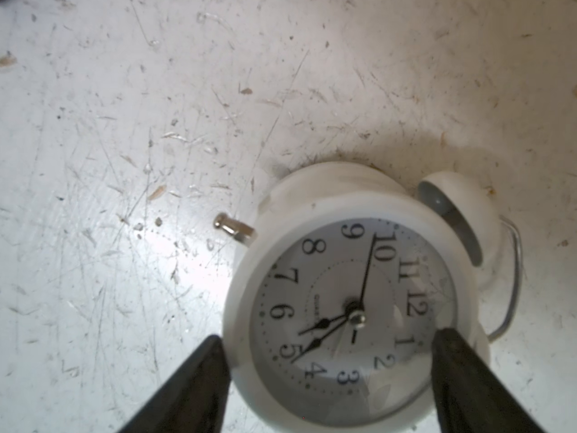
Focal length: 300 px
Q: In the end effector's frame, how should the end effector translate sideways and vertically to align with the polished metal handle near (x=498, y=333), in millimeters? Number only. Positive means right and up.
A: [+83, -41]
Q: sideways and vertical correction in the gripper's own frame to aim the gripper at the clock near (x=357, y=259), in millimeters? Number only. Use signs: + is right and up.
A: [+8, +28]
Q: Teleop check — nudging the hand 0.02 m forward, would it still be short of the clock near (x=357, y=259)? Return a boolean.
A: False
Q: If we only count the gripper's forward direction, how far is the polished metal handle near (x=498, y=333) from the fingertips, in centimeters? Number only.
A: 4.0
